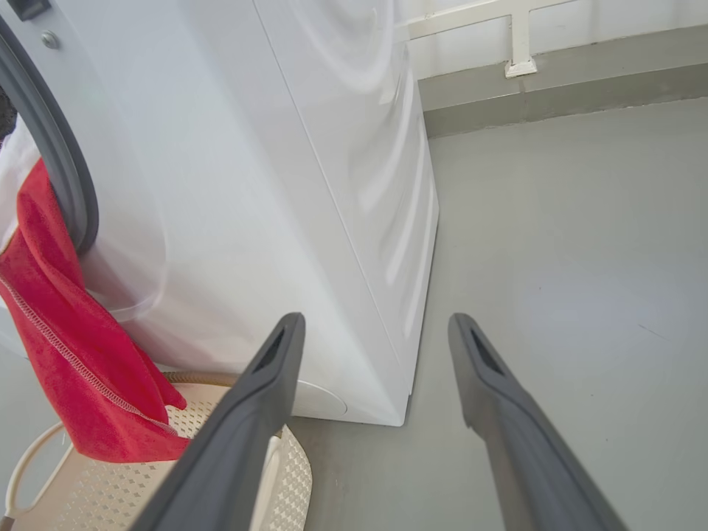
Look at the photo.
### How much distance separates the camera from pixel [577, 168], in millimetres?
653

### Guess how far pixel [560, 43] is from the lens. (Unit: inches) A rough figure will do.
35

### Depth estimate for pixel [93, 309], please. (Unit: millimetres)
299

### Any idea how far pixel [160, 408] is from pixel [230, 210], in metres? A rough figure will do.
0.24

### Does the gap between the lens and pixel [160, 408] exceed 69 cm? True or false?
False

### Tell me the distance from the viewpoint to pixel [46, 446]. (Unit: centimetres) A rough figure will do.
39

